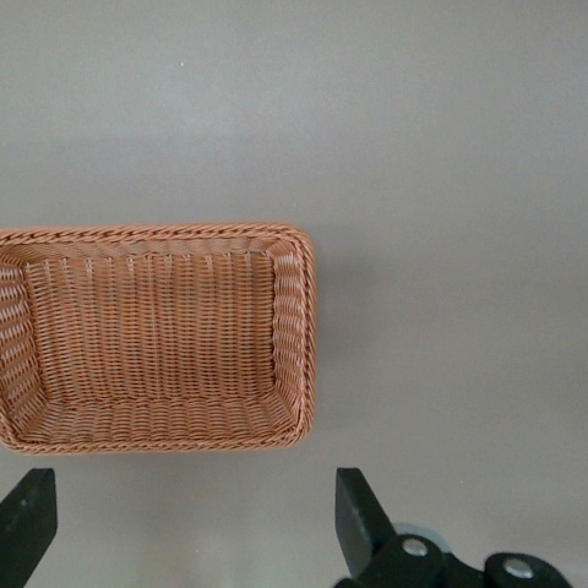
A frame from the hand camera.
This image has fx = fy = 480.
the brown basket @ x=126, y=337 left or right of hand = left
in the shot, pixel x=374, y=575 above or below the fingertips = below
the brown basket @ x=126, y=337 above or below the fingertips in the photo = above
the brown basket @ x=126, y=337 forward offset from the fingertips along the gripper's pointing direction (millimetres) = 375
